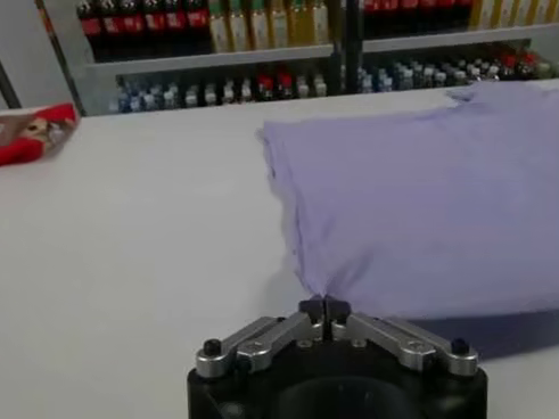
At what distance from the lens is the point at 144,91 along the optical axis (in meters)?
1.56

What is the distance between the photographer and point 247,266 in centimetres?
35.6

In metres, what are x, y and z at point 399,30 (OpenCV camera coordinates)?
(0.450, -0.672, 1.390)

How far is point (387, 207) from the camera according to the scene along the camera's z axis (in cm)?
39.8

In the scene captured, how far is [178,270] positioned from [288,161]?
0.709 feet

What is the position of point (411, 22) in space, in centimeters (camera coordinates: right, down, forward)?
(49.4, -69.8, 137.8)

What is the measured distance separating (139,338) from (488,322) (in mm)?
276

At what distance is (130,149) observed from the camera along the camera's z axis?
0.58 m

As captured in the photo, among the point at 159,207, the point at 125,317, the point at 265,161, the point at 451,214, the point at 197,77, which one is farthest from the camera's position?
the point at 197,77

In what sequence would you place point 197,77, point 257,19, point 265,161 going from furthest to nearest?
point 197,77
point 257,19
point 265,161

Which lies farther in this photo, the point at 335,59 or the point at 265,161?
the point at 335,59

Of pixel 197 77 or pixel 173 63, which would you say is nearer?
pixel 173 63

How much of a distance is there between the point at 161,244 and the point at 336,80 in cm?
121.2

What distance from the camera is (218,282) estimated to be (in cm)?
34.3

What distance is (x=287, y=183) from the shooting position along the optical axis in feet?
1.51

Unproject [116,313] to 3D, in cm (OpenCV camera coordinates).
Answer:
(-13.7, 8.8, 32.4)

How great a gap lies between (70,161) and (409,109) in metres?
0.54

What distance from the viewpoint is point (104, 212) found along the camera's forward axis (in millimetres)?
451

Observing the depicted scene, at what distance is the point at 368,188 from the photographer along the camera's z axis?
1.422 feet

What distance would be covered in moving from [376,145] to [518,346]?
31.7 cm

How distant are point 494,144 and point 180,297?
44.3 cm

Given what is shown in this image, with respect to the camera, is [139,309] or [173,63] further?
[173,63]

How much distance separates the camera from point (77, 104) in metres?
1.37
